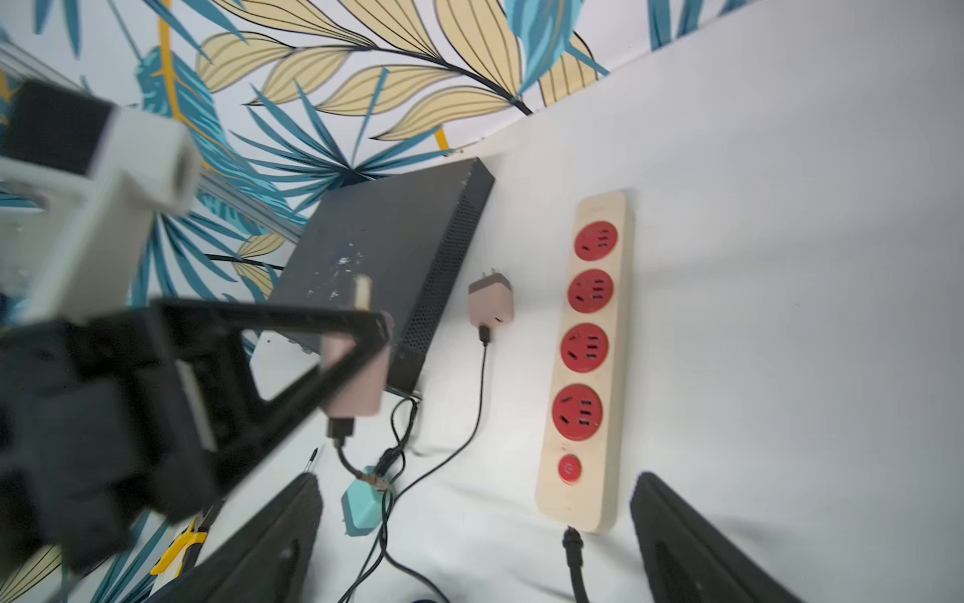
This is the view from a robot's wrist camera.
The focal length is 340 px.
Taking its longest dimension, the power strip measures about 24.7 cm.
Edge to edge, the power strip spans 5.0 cm.
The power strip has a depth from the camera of 22.2 cm.
